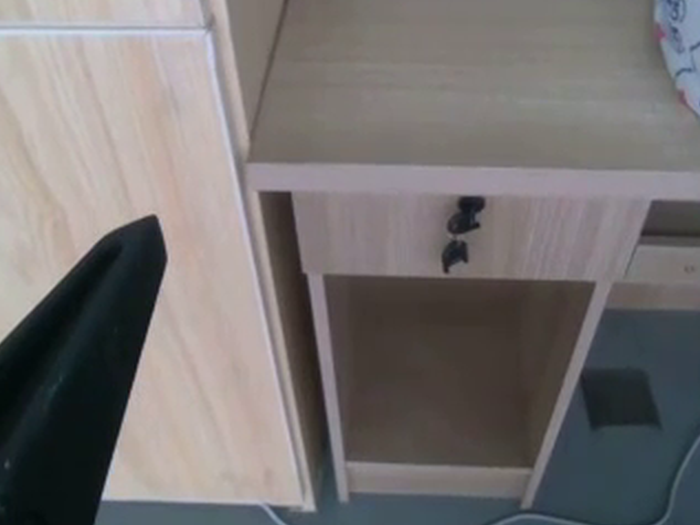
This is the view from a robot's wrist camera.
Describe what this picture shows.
A light wooden desk with a keyed drawer above an open compartment stands beside a wooden cabinet on a grey floor, with a dark gripper finger at the left.
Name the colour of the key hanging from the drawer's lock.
Black.
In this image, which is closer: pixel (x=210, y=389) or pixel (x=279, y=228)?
That's pixel (x=279, y=228).
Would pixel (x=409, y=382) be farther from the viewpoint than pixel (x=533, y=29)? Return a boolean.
True
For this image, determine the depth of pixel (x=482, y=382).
I'd say 109.2 cm.
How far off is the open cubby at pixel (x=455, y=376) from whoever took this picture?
Its depth is about 109.9 cm.
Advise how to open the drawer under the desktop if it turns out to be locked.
Turn the key, then pull gently.
